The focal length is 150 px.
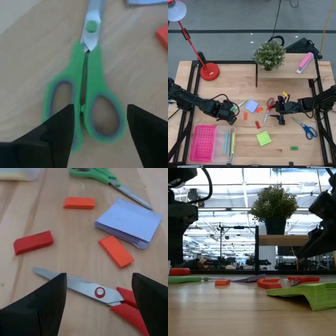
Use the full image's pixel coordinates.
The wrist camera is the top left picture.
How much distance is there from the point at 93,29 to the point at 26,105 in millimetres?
93

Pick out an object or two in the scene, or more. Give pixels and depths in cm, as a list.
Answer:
- green scissors (94, 80): 13.4 cm

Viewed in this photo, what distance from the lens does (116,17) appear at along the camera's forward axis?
0.482ft

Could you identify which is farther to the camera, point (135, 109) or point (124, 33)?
point (124, 33)

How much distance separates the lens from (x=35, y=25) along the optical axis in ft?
0.46

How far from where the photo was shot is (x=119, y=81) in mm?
146

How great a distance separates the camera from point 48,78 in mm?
141

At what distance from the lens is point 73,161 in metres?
0.14

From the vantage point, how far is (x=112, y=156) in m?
0.14

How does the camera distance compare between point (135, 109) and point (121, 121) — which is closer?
point (135, 109)

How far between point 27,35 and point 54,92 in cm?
5.9

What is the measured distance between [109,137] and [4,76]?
0.11 metres

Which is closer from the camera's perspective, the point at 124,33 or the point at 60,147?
the point at 60,147

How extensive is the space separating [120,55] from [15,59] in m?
0.10

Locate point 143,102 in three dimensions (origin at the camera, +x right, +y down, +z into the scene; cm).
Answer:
(5.9, 1.9, 14.7)

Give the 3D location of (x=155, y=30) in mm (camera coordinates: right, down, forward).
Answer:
(71, -53, 149)

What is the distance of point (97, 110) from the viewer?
0.14 metres

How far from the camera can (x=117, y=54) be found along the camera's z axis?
14.6 cm
